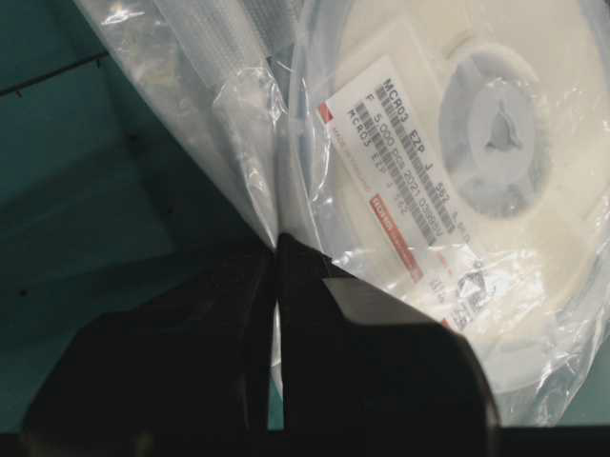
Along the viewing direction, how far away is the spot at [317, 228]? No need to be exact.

About 0.16m

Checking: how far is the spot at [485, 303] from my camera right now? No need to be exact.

About 0.19m

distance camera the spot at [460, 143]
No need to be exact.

About 0.19m

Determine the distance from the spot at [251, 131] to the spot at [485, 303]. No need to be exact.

About 0.09m

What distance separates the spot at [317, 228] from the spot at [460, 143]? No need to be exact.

About 0.06m

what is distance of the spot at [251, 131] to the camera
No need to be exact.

About 0.15m

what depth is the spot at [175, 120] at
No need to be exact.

About 0.15m

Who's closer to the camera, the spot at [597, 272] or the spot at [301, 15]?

The spot at [301, 15]

